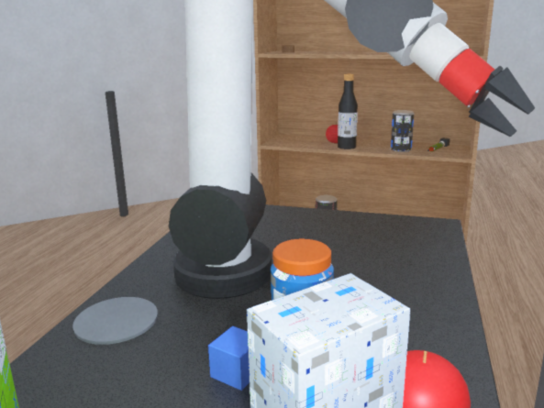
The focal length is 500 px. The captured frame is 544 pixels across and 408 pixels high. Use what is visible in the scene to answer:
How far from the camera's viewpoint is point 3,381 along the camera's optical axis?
17.36 inches

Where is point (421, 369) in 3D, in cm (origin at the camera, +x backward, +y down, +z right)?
(-42.6, 14.1, 12.7)

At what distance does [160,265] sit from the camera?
0.79 m

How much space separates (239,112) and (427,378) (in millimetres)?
385

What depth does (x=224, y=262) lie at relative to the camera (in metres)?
0.68

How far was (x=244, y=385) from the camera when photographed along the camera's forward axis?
0.52 metres

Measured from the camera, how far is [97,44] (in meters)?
2.58

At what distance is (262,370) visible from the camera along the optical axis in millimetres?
358

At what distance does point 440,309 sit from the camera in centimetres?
65.2

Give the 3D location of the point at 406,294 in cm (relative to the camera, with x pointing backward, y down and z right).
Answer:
(-69.0, 12.6, 18.6)

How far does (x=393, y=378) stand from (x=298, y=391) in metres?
0.09

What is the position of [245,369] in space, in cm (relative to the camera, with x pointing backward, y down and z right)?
(-51.7, 16.9, -2.7)

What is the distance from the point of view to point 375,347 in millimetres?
347

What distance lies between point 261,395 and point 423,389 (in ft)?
0.46

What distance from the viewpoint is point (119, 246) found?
7.791ft

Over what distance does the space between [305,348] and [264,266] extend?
398 millimetres
